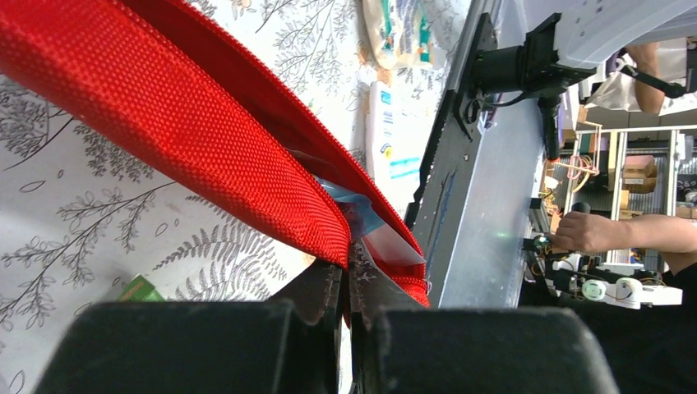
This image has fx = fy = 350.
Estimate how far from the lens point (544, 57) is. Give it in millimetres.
432 millimetres
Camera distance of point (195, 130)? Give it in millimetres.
80 millimetres
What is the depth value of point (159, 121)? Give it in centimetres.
7.5 centimetres
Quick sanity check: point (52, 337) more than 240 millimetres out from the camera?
No
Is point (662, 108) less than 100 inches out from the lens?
Yes
